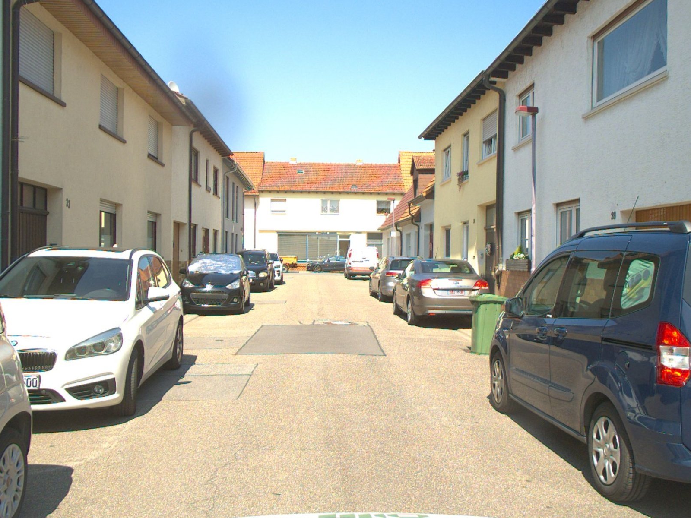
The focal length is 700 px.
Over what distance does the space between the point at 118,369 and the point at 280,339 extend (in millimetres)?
6240

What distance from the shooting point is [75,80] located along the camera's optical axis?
13.6 metres

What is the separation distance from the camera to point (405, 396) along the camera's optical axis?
298 inches

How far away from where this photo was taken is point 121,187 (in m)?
16.9

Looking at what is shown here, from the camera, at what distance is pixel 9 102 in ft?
34.0

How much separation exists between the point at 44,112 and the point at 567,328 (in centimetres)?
1008

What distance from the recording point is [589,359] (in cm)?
493

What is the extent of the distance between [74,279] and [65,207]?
542 centimetres

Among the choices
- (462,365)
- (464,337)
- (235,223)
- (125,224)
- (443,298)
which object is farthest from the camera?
(235,223)

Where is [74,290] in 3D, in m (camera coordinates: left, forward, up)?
(3.24, 8.30, -0.36)

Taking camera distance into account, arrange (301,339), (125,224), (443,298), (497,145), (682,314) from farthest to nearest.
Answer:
1. (497,145)
2. (125,224)
3. (443,298)
4. (301,339)
5. (682,314)

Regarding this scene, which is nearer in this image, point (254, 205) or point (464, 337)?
point (464, 337)

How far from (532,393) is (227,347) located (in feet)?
20.4

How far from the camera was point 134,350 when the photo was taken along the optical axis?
257 inches

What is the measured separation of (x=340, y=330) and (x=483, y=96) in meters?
10.4

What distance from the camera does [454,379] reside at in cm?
877

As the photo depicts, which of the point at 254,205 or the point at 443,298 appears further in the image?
the point at 254,205

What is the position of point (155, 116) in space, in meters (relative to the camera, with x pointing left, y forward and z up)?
(5.66, 20.63, 4.03)

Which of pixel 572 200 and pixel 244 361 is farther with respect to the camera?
pixel 572 200

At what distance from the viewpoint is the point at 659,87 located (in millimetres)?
10192

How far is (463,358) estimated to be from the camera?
34.5ft

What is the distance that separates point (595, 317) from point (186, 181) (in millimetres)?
22116

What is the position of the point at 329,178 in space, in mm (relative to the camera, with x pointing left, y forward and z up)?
(1436, 61059, 6690)
